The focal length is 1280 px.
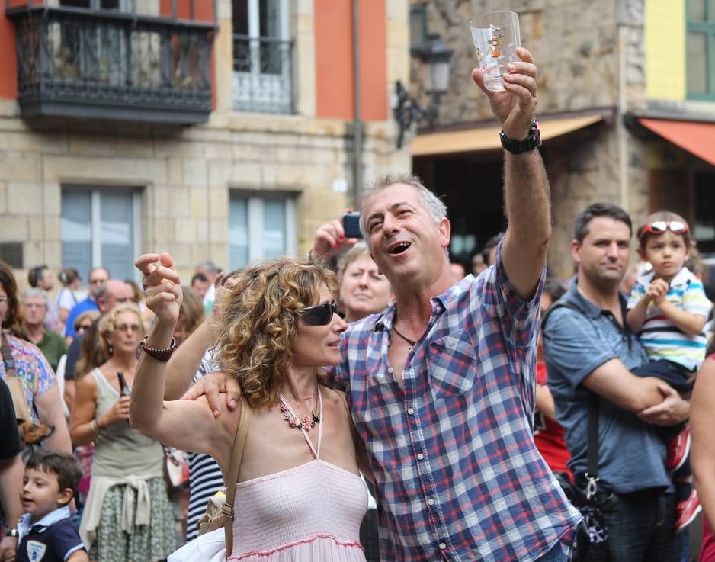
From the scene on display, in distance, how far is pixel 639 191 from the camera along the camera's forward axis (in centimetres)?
1964

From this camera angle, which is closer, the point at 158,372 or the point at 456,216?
the point at 158,372

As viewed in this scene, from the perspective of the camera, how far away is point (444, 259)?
12.1 ft

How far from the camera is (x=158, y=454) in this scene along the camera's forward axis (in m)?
7.58

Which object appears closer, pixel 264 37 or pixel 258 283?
pixel 258 283

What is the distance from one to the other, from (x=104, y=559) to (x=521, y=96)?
16.6 ft

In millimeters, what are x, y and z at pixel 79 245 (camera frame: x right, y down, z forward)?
(-3563, -449, 16414)

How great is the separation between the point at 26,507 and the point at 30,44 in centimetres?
1082

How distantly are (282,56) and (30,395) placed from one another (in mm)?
12334

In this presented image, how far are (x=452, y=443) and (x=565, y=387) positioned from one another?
1.85 m

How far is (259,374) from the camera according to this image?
3641 millimetres

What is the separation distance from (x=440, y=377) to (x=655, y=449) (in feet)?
6.27

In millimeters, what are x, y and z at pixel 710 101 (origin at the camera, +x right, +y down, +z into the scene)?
(5726, -2903, 20619)

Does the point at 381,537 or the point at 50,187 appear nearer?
the point at 381,537

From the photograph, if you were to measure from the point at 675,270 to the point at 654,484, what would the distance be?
1.31m

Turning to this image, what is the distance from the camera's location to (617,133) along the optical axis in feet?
64.2

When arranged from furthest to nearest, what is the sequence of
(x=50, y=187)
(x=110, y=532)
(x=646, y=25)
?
(x=646, y=25) > (x=50, y=187) > (x=110, y=532)

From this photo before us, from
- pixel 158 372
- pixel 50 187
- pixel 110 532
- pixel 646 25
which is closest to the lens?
pixel 158 372

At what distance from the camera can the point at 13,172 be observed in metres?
15.6

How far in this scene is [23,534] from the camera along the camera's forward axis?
5715mm

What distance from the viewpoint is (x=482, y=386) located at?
345 cm

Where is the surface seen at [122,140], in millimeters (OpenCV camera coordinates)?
(-3021, -1802, 16449)

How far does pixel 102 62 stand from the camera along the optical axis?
1593 cm
